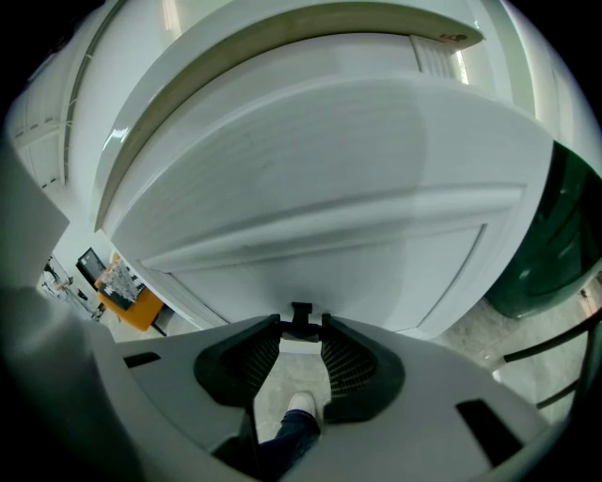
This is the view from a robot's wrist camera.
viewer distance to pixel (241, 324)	81 millimeters.
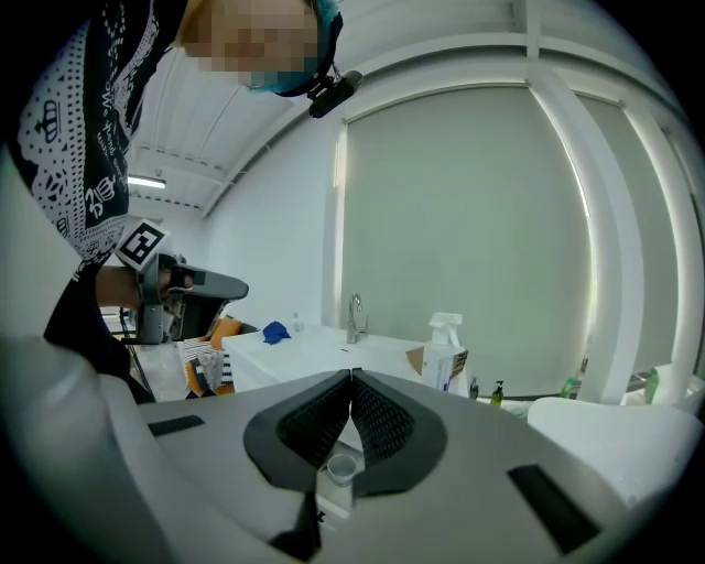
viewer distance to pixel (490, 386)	650 millimeters.
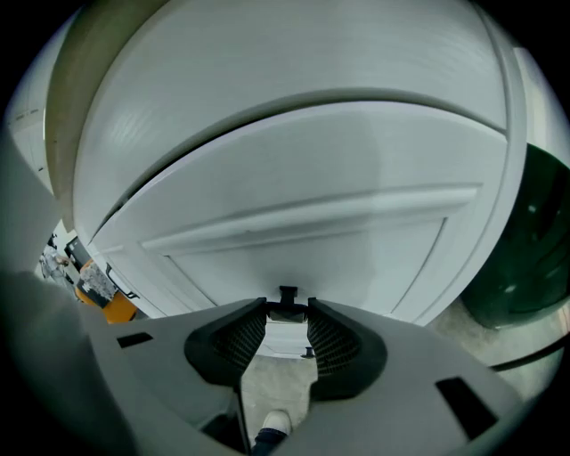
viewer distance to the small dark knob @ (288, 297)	110 millimeters.
